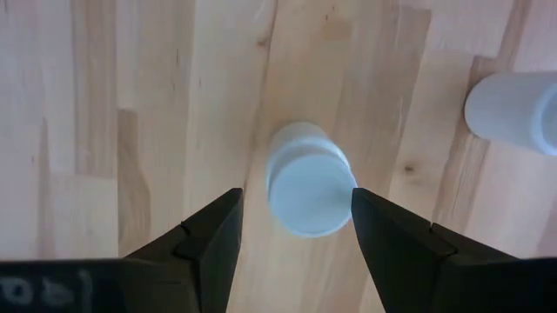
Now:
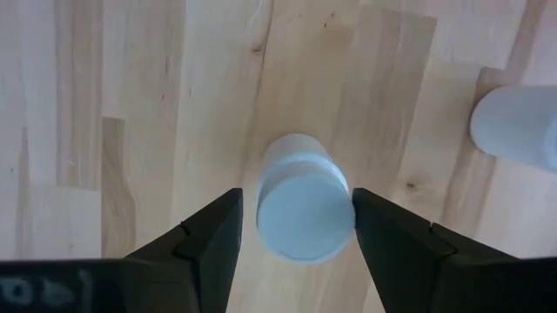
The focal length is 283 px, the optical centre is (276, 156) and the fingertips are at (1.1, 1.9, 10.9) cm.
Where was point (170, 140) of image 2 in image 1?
[181, 129]
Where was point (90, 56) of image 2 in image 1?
[104, 50]
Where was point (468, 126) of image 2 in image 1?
[463, 112]
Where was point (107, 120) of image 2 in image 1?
[122, 112]
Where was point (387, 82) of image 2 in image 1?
[385, 72]
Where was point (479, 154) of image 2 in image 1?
[473, 139]
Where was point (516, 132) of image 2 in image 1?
[506, 116]
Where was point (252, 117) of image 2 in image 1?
[259, 107]
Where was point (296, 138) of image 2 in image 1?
[300, 126]
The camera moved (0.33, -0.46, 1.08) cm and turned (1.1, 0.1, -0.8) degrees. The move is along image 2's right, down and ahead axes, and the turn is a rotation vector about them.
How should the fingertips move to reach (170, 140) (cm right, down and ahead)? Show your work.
Match in image 1: (181, 129)
Lens distortion: small
Without the rotation = (181, 129) rotated by (-1.1, -0.1, 0.8) degrees = (181, 133)
Disparity in x = 181 − 170 = 11 px
Pixels from centre = 181 − 276 = -95 px
Depth = (focal length × move right − pixels from centre × move ahead) ÷ disparity = (283 × 0.33 − (-95) × 1.08) ÷ 11 = (93.39 − (-102.6)) ÷ 11 = 195.99 ÷ 11 = 17.8 cm
Right of the camera = (x − centre x) × depth ÷ focal length = (170 − 276) × 17.8 ÷ 283 = -6.7 cm
Down from the camera = (y − centre y) × depth ÷ focal length = (140 − 156) × 17.8 ÷ 283 = -1.0 cm
Offset = (right, down, depth) − fingertips = (-6.7, -1.0, 17.8) − (1.1, 1.9, 10.9) = (-7.8, -2.9, 6.9) cm
Between the fingers? no
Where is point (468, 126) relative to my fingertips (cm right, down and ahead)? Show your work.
Match in image 1: (463, 112)
Lens distortion: small
Without the rotation = (463, 112) rotated by (-1.1, -0.1, 0.8) degrees = (462, 120)
Disparity in x = 462 − 468 = -6 px, too small to triangulate
Depth by eye ≈ 16.3 cm
Right of the camera ≈ 11.2 cm
Down from the camera ≈ -1.8 cm
Offset = (right, down, depth) − fingertips = (11.2, -1.8, 16.3) − (1.1, 1.9, 10.9) = (10.1, -3.7, 5.4) cm
Between the fingers? no
